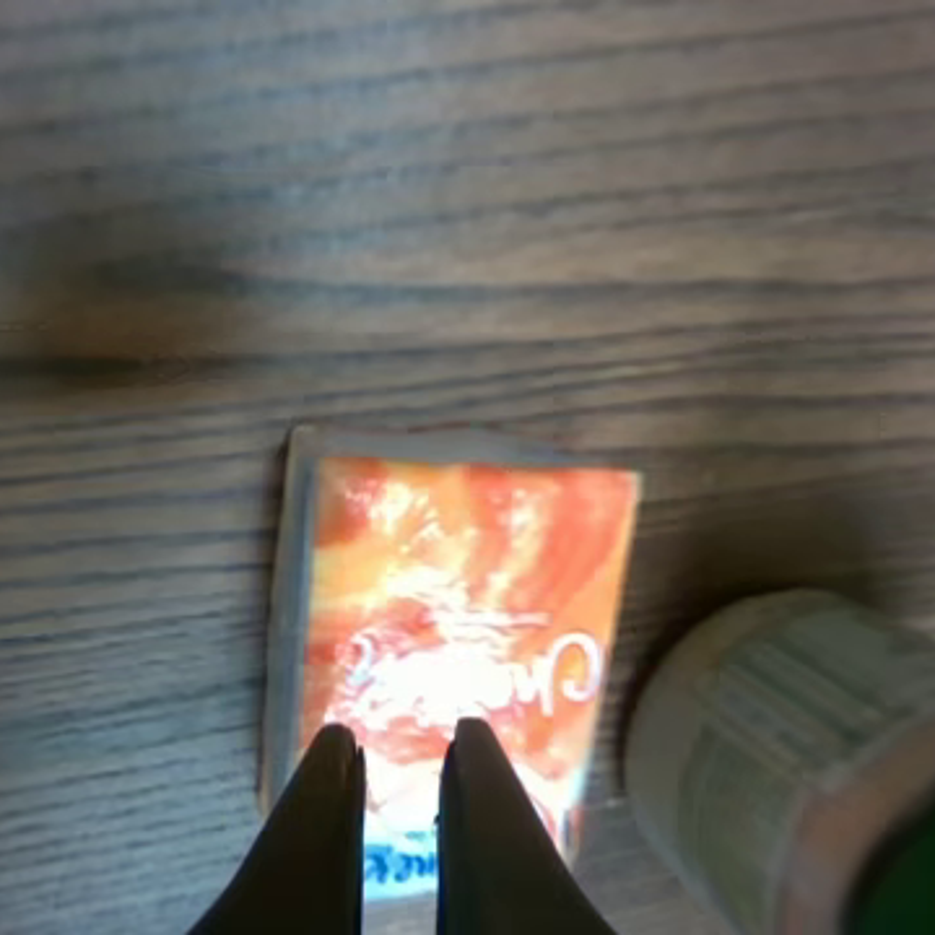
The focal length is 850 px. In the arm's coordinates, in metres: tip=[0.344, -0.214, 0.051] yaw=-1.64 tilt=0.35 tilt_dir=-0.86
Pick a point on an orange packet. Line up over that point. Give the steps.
Orange packet: pixel (453, 544)
Going straight down, the gripper lands at: (331, 656)
Offset right in the image ≈ 0.018 m
Offset up in the image ≈ 0.017 m
Image right, in the arm's axes = (cos(yaw), sin(yaw)) = (cos(-1.64), sin(-1.64)) = (-0.069, -0.998)
Image up, in the arm's axes = (-sin(yaw), cos(yaw)) = (0.998, -0.069)
Move = offset right · image right + offset up · image up = 0.018 · (-0.069, -0.998) + 0.017 · (0.998, -0.069) = (0.016, -0.019) m
Goal = tip + move = (0.344, -0.214) + (0.016, -0.019) = (0.360, -0.233) m
Length of the move = √(0.016² + (-0.019)²) = 0.025 m
Lined up before moving (within 0.02 m)? 0.025 ≥ 0.02, so no
